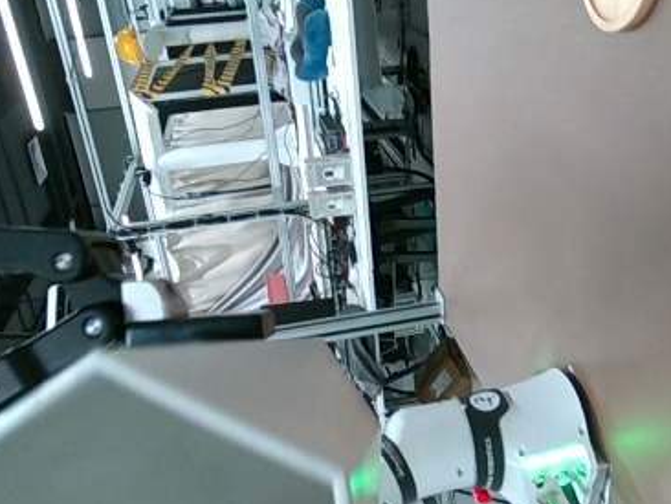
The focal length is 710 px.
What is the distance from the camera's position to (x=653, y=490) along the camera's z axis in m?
0.71

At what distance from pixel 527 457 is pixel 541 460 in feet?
0.06

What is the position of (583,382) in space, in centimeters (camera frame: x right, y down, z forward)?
(31.3, 16.4, 85.9)

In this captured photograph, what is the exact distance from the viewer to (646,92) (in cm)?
63.7

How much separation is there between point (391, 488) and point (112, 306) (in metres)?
0.70

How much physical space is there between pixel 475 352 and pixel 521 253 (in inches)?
15.19

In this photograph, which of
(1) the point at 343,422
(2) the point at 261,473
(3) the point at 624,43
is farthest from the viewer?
(3) the point at 624,43

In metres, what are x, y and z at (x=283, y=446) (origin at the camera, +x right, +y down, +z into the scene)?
(-0.011, 0.043, 0.155)

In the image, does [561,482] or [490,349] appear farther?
[490,349]

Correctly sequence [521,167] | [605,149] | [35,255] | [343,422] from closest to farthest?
[343,422] → [35,255] → [605,149] → [521,167]

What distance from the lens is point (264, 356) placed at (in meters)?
0.19

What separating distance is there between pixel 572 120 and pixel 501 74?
246 mm

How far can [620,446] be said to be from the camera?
2.553ft

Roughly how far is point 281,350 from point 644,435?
0.64 m

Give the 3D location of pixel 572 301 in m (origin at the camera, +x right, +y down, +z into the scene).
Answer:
(0.296, 0.061, 0.862)

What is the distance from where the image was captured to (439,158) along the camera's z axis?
1.45 meters

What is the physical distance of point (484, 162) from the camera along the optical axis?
45.47 inches

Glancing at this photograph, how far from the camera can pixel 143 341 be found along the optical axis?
0.697 ft

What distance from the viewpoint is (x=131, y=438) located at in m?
0.16

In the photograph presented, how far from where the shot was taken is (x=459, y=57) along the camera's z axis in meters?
1.22

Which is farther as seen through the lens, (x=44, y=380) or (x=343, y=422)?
(x=44, y=380)

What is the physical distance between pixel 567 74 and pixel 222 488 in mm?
753

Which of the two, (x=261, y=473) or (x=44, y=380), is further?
(x=44, y=380)
